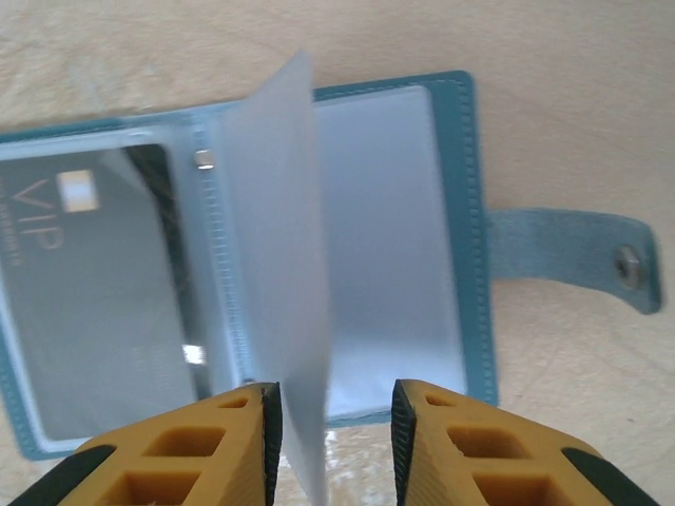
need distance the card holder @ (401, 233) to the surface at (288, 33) approx. 6.7 centimetres
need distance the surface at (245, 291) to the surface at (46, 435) approx. 8.3 centimetres
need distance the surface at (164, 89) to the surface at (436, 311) approx. 10.7 centimetres
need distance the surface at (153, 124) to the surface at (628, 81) approx. 13.9 centimetres
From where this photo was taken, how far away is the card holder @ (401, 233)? approx. 12.8 centimetres
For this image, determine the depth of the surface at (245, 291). approx. 12.5 centimetres
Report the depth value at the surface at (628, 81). approx. 12.1 centimetres
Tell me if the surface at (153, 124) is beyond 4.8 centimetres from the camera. yes
